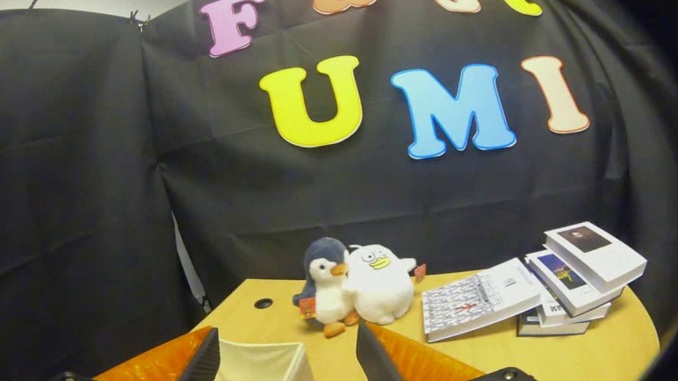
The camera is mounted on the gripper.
In this picture, how far from the camera is point (97, 136)? Roughly is fine. 711 mm
how far point (97, 136) from point (409, 77)
Roughly is fine. 1041 mm
How far is point (227, 364) from me, looking through this camera? Roughly is fine. 379 mm
what is distance of point (120, 303) to the camera
Roughly is fine. 702 mm
Is point (310, 233) less than 2000 mm out from the lens? Reply YES or NO. YES
Now find how far point (177, 22) is from point (227, 364). Roughly is fine. 1357 mm
Depth to point (177, 22), please. Roughly is fine. 872 mm
Which is the more distant of point (205, 178) and point (409, 77)? point (205, 178)
